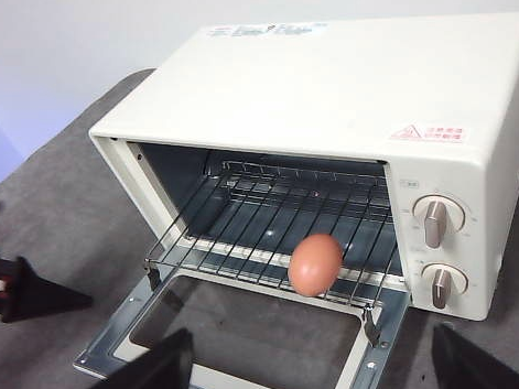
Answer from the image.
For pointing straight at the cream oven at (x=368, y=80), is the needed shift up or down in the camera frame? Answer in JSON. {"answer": "up"}
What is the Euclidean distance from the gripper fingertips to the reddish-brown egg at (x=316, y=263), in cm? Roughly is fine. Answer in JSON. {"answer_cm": 30}
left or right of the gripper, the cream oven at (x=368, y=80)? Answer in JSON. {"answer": "right"}
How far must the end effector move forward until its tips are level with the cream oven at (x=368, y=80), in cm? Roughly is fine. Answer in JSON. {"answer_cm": 32}
